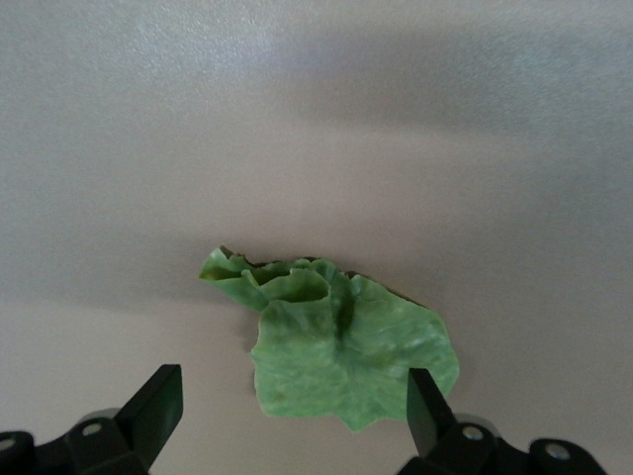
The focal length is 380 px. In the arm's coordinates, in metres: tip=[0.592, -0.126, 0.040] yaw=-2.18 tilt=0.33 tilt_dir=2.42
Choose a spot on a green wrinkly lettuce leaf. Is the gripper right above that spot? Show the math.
Green wrinkly lettuce leaf: at (341, 340)
Spot straight below the gripper: (300, 344)
Error right in the picture: about 0.021 m
Error up in the picture: about -0.005 m
Picture right, in the arm's axes = (cos(yaw), sin(yaw)) = (cos(-2.18), sin(-2.18)) = (-0.572, -0.820)
Picture up, in the arm's axes = (-sin(yaw), cos(yaw)) = (0.820, -0.572)
Move = error right * picture right + error up * picture up = 0.021 * (-0.572, -0.820) + (-0.005) * (0.820, -0.572) = (-0.016, -0.014) m
New position = tip + move = (0.592, -0.126) + (-0.016, -0.014) = (0.576, -0.140) m
Distance to move = sqrt((-0.016)^2 + (-0.014)^2) = 0.021 m
Lined up (within 0.02 m)? 0.021 >= 0.02, so no
